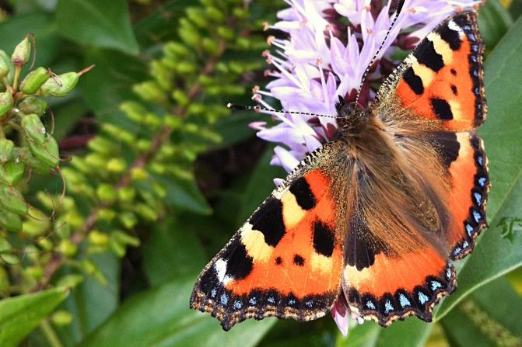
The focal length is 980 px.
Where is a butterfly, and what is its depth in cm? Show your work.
Location: (370, 200)
Endpoints: (228, 328), (482, 44)
Span in the image = √((482 − 228)² + (328 − 44)²) = 381 px
True span ≈ 5.3 cm
Depth = focal length × true span ÷ span in the image = 980 × 5.3 ÷ 381 = 13.6 cm
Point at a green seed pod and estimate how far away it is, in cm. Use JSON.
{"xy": [60, 85], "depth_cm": 12.9}
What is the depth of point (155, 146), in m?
0.17
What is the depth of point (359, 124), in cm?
14.5
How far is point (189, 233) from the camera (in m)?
0.19
